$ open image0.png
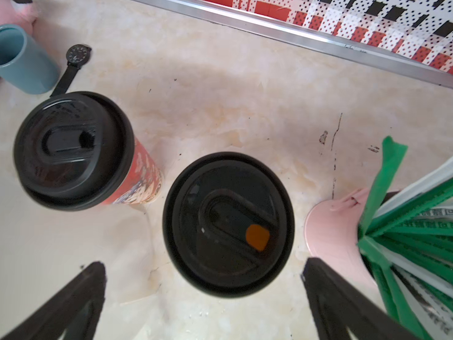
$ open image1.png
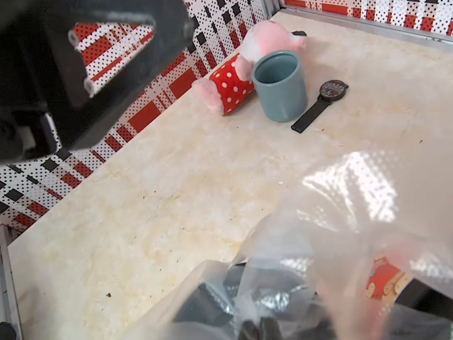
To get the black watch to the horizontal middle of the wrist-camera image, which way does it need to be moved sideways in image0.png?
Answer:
Right.
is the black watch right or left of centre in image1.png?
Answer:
Right.
